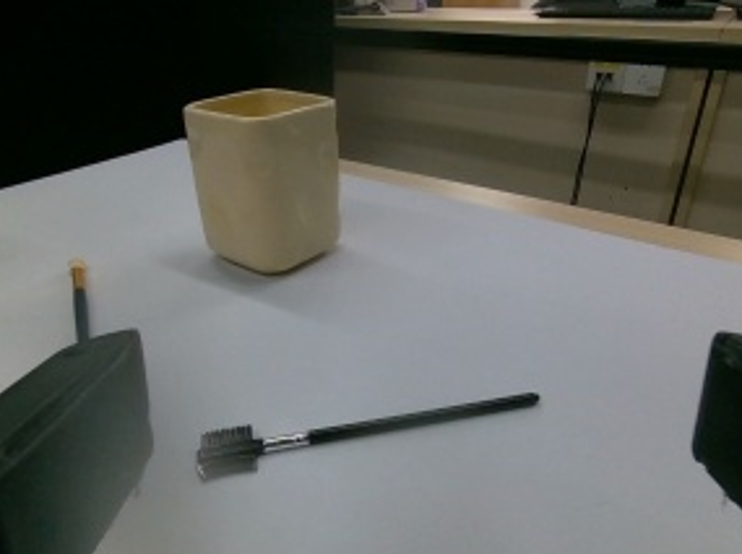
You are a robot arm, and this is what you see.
Q1. Before I do anything, I need to know how wide the cream square cup is. Answer in inches.
A1. About 3.8 inches.

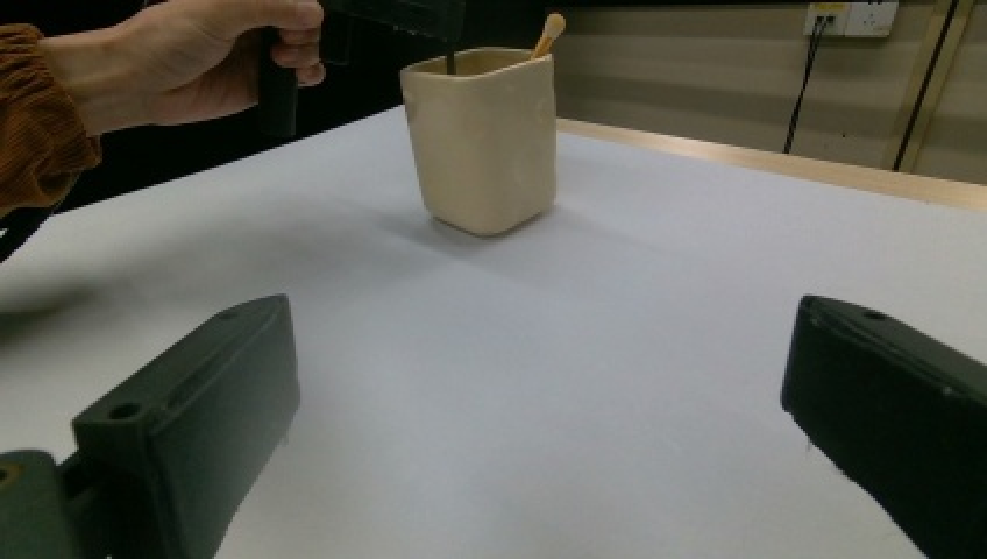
Q2. Before I do anything, I need to know how wide the cup is. Answer in inches.
A2. About 3.8 inches.

